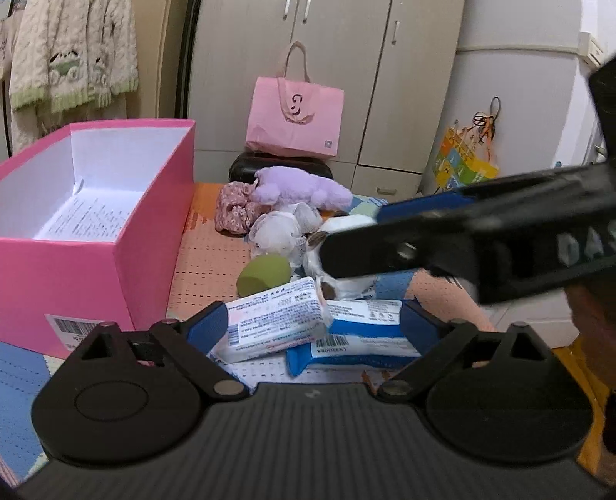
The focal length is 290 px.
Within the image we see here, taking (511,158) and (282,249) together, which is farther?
(511,158)

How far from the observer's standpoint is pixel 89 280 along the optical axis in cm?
10.9

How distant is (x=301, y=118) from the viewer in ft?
2.963

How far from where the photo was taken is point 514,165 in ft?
2.283

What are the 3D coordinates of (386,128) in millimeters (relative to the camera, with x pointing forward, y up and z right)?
(1090, 447, 309)

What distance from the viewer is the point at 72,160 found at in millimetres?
298

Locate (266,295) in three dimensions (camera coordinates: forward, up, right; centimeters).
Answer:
(19.8, -4.1, -3.1)

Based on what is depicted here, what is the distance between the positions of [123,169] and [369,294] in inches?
14.00

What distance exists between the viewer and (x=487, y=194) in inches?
5.01

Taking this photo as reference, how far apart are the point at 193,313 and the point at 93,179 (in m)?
0.287

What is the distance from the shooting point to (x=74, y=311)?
116mm

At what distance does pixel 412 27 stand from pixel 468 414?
4.064 ft

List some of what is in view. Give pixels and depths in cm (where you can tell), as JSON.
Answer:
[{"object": "blue wipes pack", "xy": [365, 339], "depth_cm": 20.3}, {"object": "white tissue pack", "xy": [275, 322], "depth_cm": 17.8}, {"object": "pink box", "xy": [96, 238]}, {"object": "table", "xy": [216, 265], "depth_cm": 27.3}]

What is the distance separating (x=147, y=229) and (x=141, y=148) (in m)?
0.243

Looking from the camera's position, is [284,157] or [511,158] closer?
[511,158]

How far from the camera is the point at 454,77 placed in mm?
1010

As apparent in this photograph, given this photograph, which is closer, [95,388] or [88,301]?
[95,388]

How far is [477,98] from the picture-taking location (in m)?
0.864
